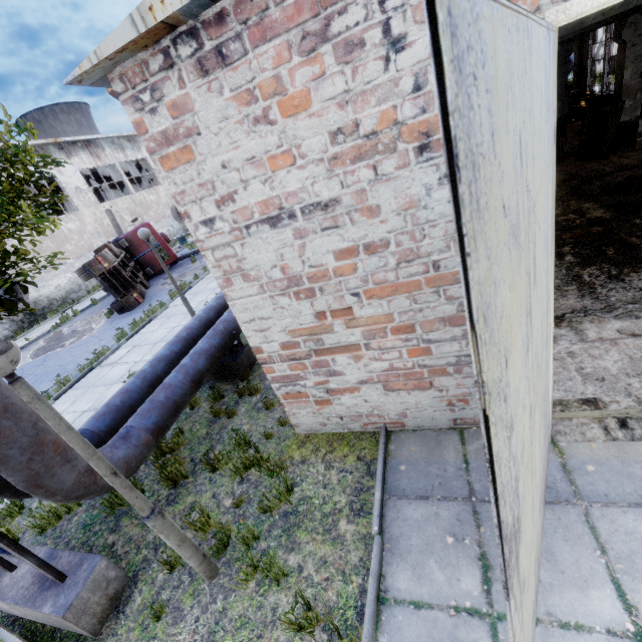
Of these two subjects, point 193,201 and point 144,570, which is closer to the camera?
point 193,201

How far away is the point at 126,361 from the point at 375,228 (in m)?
10.0

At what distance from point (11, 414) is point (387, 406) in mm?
4302

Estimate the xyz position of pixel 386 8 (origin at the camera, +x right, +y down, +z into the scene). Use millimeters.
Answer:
(476, -2262, 2324)

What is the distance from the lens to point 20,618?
4145 mm

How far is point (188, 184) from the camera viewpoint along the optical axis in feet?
11.1

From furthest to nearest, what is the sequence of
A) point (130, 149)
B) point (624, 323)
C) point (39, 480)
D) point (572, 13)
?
point (130, 149)
point (624, 323)
point (39, 480)
point (572, 13)

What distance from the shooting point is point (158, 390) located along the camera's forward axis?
210 inches

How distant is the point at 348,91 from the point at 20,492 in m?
5.99

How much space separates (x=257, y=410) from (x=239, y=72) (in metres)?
5.13

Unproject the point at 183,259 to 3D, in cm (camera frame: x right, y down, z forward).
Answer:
(-992, -444, 2308)

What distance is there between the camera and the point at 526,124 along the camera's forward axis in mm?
1038

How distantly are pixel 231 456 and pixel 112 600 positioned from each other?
204cm

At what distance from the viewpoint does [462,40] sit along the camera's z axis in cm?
46

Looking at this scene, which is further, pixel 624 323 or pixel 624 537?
pixel 624 323

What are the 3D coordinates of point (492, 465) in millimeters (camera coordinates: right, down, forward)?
(423, 358, 793)

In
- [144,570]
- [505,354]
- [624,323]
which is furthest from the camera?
[624,323]

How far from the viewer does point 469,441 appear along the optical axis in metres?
4.17

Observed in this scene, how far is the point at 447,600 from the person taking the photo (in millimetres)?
2938

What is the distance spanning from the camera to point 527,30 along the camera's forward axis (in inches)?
38.6

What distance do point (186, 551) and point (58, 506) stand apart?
3.41 metres

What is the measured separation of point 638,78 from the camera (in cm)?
1021

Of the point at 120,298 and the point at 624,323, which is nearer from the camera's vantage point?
the point at 624,323
